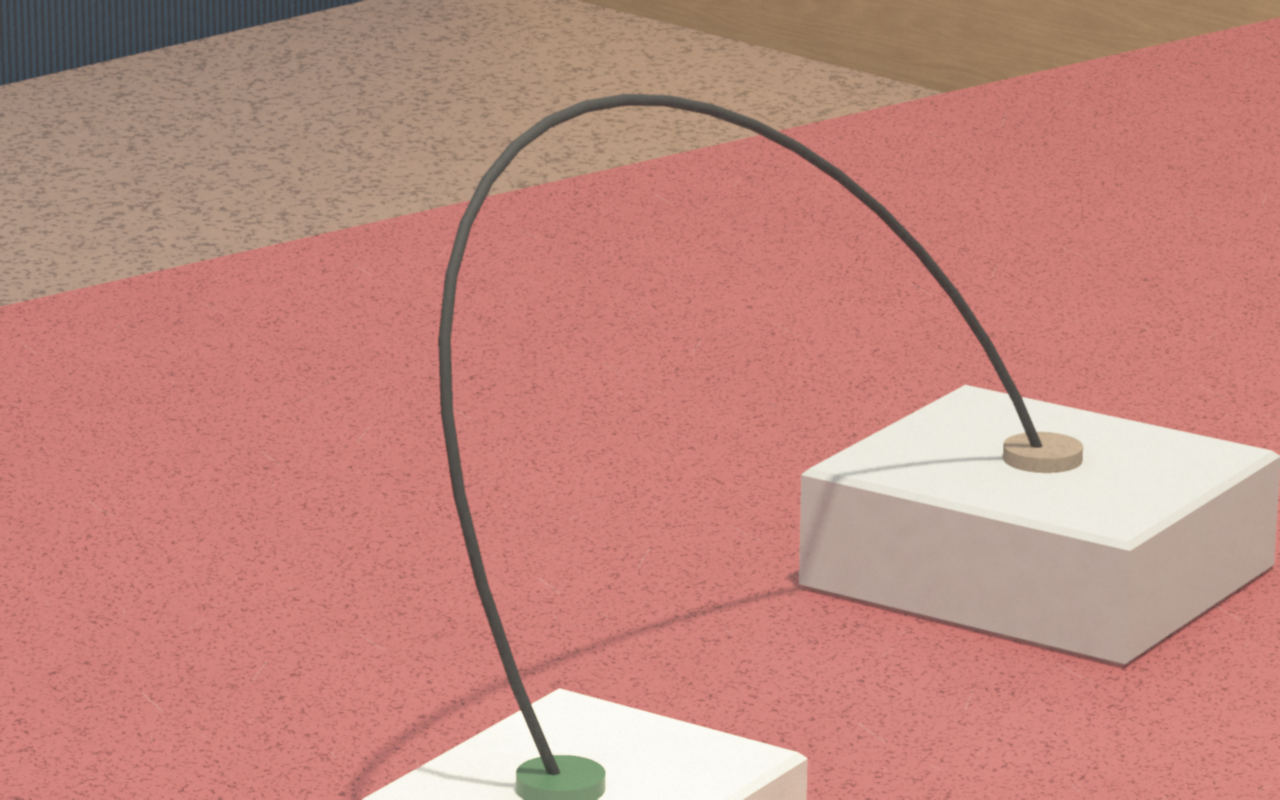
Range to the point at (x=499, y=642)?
1.27 metres

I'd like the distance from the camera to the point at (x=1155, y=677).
1.43 metres

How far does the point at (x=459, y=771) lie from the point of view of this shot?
1.29 metres

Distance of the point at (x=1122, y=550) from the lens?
1.42 metres

